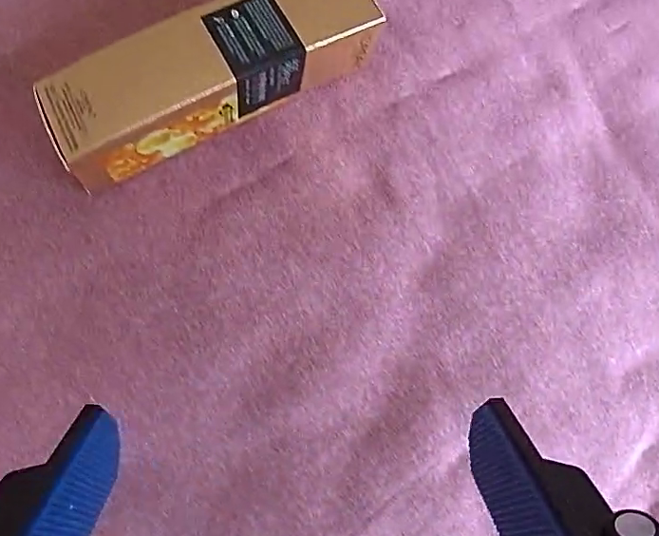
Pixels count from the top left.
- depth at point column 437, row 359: 22.9 centimeters
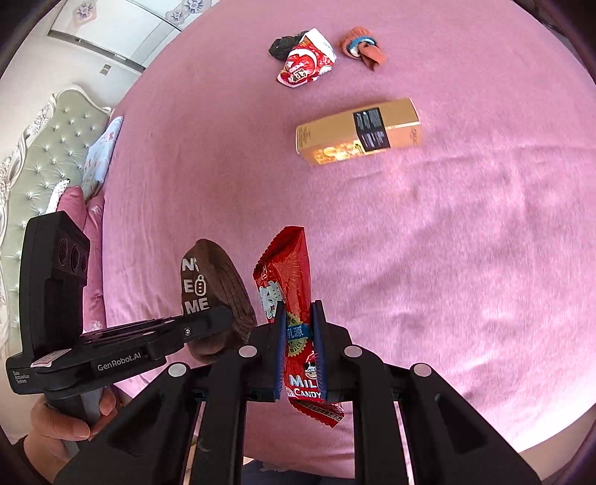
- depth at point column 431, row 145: 18.2 centimeters
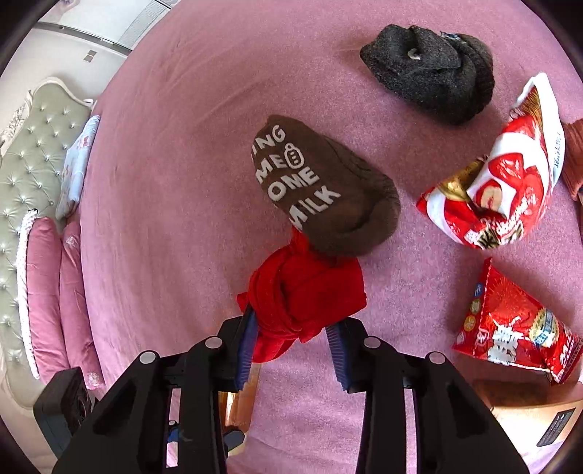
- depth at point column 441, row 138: 9.5 centimeters
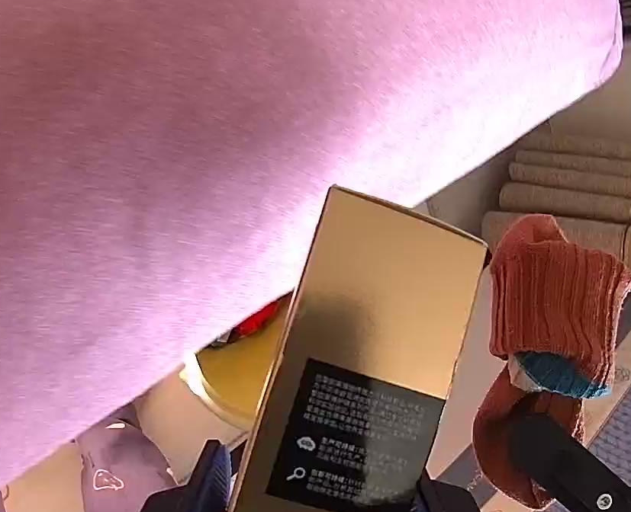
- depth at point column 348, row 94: 17.2 centimeters
